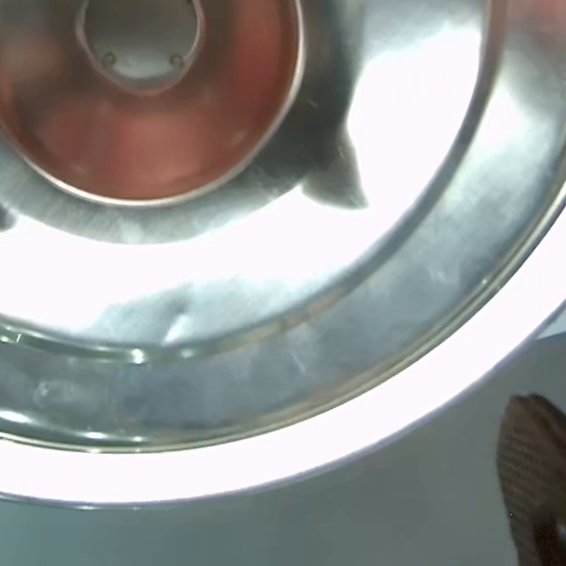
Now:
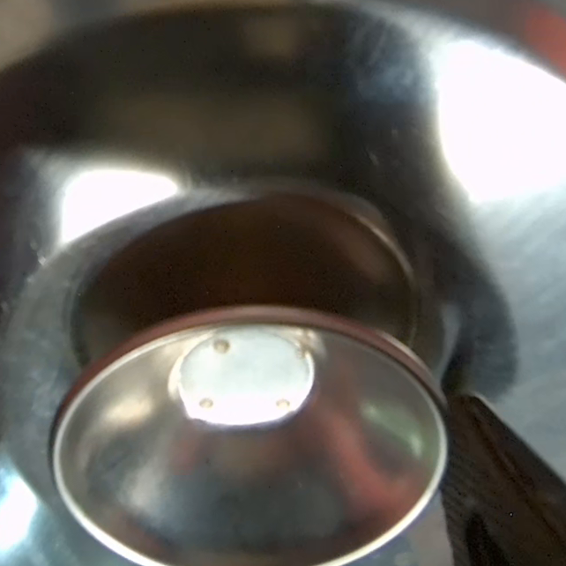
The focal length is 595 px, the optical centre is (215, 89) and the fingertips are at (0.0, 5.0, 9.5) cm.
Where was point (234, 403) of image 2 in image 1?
[135, 59]
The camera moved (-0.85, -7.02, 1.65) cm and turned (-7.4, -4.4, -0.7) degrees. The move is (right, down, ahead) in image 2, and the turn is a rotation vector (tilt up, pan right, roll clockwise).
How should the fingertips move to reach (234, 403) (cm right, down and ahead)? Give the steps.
Match in image 1: (135, 59)
Lens distortion: small
With the camera's turn undone = (135, 59) rotated by (7.4, 4.4, 0.7) degrees = (181, -19)
Shift in y = -19 - 403 = -422 px
Pixels from centre = -19 - 89 = -108 px
Depth = (focal length × move down - pixels from centre × move ahead) / shift = (595 × (-7.02) - (-108) × 1.65) / (-422) = (-4176.9 - (-178.2)) / (-422) = -3998.7 / (-422) = 9.5 cm
Right of the camera ≈ 0.3 cm
Down from the camera ≈ 4.7 cm
From the fingertips = (right, down, depth) - fingertips = (0.3, 4.7, 9.5) - (0.0, 5.0, 9.5) = (0.3, -0.3, 0.0) cm
Is that point where the fingertips would close? yes
